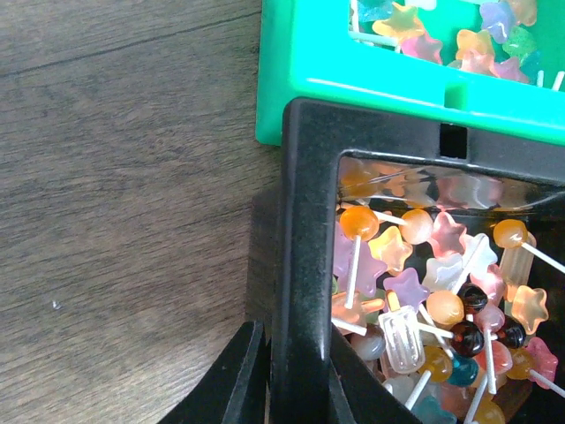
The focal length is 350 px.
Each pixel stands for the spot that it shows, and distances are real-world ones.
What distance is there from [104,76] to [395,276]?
134mm

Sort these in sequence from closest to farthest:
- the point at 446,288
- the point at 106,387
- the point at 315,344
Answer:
the point at 315,344 < the point at 106,387 < the point at 446,288

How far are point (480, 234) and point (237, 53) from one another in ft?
0.42

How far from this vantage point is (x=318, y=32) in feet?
0.22

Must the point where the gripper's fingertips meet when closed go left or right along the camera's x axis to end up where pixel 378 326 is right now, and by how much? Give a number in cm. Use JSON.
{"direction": "right", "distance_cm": 3.5}

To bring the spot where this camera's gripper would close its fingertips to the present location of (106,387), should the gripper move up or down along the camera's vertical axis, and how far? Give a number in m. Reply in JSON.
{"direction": "down", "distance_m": 0.026}

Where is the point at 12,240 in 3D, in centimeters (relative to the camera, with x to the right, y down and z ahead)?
(-9.1, 0.9, 11.4)

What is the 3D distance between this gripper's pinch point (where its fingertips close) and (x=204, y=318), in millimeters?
48

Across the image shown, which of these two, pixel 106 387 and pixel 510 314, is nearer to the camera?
pixel 106 387

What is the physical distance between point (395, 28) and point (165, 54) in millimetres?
95

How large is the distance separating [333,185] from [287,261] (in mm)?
16

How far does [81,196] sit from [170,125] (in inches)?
1.58

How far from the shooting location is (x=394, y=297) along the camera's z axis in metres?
0.14

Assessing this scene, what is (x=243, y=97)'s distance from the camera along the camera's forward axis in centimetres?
13.8

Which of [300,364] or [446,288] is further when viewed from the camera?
[446,288]

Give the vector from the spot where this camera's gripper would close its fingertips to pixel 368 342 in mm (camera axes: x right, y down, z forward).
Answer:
(31, 14, 36)

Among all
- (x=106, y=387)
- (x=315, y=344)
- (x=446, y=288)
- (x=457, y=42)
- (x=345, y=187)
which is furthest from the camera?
(x=457, y=42)

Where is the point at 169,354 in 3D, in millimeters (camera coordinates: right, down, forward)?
(-43, 51, 127)

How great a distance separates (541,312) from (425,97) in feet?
0.44

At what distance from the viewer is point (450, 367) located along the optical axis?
0.14 m

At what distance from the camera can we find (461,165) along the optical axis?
0.07 metres

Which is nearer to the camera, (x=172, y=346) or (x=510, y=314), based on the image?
(x=172, y=346)

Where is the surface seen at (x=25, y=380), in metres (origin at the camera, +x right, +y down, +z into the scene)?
(-0.086, 0.055, 0.113)

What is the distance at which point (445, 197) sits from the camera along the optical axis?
110 millimetres

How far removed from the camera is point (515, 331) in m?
0.14

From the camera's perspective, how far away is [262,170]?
13.9 centimetres

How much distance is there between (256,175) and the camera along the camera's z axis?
5.46 inches
